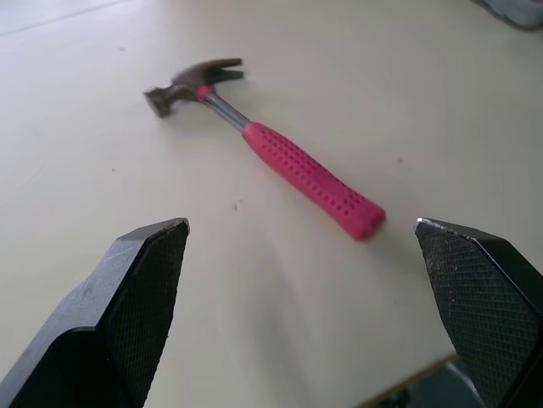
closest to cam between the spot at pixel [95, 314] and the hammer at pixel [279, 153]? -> The spot at pixel [95, 314]
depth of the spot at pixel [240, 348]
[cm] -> 14.4 centimeters
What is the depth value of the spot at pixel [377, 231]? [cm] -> 17.3 centimeters
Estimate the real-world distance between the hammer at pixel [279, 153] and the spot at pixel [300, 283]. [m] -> 0.073 meters
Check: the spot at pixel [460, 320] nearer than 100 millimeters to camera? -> Yes
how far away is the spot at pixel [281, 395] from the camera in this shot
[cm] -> 13.6 centimeters
